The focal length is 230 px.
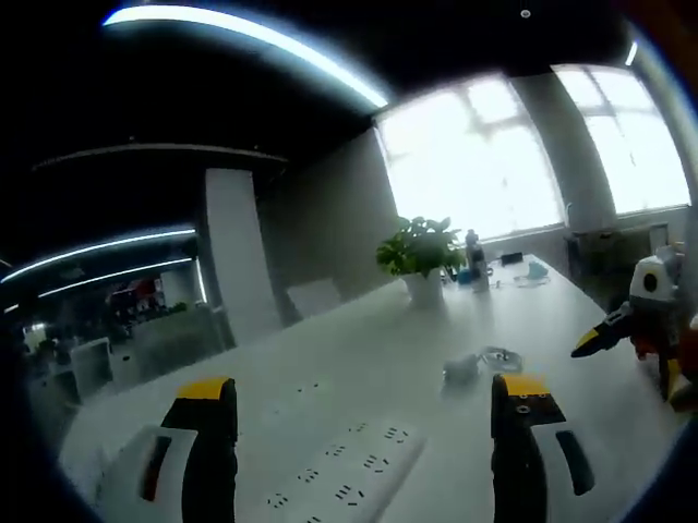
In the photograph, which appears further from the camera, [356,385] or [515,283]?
[515,283]

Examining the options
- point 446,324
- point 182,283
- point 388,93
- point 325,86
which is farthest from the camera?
point 182,283

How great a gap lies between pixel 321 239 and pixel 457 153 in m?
2.097

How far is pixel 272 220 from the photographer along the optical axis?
382.9 centimetres

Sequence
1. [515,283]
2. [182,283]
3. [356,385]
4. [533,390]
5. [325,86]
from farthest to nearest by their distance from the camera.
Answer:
[182,283] > [325,86] > [515,283] > [356,385] > [533,390]

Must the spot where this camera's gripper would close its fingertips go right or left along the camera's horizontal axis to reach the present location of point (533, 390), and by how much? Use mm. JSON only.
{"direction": "right", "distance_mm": 83}

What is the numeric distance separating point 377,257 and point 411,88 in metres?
2.331

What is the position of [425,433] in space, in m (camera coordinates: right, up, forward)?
(0.081, -0.193, 0.224)

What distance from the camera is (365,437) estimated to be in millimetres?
209

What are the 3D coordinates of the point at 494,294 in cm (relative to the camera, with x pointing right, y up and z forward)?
(48.9, -7.4, 73.0)

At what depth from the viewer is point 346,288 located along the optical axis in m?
3.078

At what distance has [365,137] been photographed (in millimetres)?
2461

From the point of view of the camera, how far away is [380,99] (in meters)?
1.967

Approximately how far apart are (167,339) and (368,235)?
7.658ft

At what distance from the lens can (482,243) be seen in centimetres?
202.1

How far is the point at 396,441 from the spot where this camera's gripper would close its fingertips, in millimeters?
151

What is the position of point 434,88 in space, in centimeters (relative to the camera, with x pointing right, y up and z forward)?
(83.6, 205.8, 184.1)

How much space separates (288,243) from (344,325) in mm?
3057

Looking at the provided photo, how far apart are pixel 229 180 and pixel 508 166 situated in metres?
3.243

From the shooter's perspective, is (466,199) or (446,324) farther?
(466,199)

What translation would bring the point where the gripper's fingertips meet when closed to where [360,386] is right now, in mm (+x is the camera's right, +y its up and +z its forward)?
(5, -153, 261)

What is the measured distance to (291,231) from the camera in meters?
3.539

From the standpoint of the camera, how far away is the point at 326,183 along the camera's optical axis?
294.8 cm

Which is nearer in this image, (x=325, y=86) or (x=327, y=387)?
(x=327, y=387)

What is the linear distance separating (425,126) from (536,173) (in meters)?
1.264

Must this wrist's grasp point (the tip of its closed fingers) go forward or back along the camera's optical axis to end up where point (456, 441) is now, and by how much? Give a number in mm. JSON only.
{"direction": "forward", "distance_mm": 67}

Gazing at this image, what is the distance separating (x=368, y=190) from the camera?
8.529 feet
